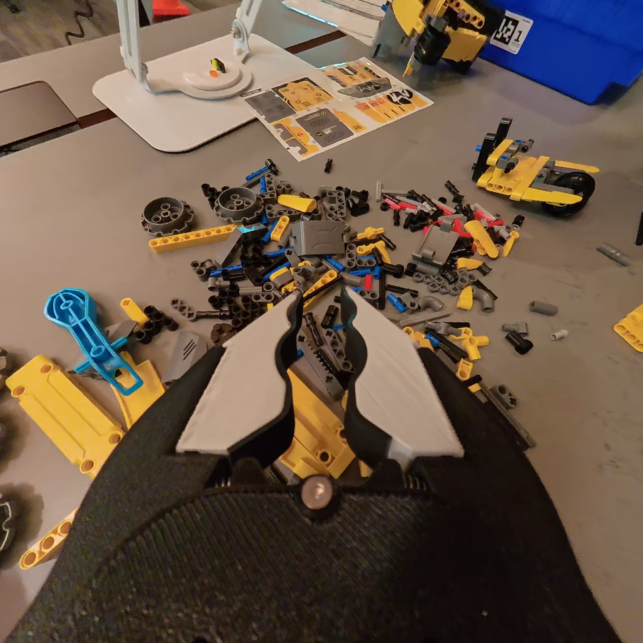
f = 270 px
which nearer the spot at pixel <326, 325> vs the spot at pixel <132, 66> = The spot at pixel <326, 325>
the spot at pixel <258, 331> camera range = 0.103m
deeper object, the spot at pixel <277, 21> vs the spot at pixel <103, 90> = The spot at pixel <277, 21>
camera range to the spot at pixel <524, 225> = 0.239m
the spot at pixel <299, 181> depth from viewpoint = 0.252m
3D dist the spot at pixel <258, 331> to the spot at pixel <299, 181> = 0.201m
